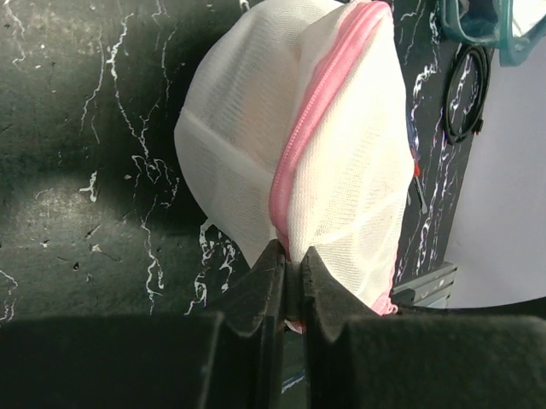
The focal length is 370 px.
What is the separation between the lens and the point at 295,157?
0.122 metres

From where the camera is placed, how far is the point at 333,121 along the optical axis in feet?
0.412

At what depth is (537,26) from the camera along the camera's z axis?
0.451 metres

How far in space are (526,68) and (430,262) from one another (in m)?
0.363

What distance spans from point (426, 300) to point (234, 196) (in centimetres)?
57.0

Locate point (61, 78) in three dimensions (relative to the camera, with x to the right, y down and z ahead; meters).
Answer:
(-0.098, -0.059, 0.179)

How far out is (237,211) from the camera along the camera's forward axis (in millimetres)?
165

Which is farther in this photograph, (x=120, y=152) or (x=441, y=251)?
(x=441, y=251)

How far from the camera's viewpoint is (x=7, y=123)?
169 mm

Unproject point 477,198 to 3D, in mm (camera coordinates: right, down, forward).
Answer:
(374, -10, 647)

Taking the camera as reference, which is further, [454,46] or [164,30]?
[454,46]

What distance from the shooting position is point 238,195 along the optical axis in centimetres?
16.1

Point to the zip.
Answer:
(312,128)

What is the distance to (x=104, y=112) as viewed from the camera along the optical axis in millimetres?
195

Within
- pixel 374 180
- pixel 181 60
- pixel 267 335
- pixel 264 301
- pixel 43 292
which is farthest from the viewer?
pixel 181 60

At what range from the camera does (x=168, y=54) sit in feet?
0.692

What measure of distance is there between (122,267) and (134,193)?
4.5cm

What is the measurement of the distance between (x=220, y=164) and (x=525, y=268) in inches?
25.25
